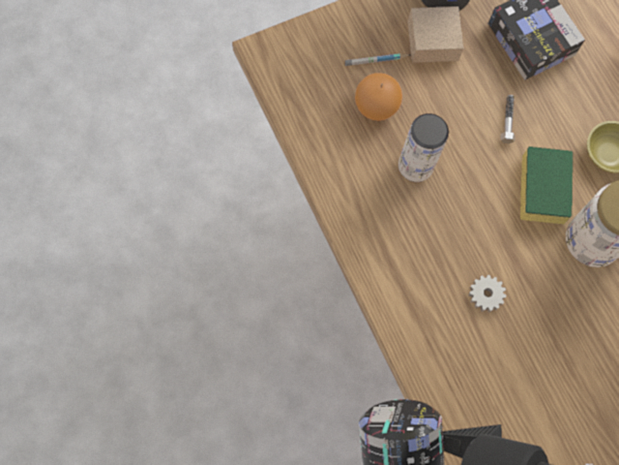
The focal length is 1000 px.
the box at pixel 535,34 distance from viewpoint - 1.51 m.
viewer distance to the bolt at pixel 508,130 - 1.50 m.
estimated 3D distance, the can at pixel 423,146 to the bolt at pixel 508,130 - 0.20 m.
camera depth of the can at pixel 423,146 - 1.36 m.
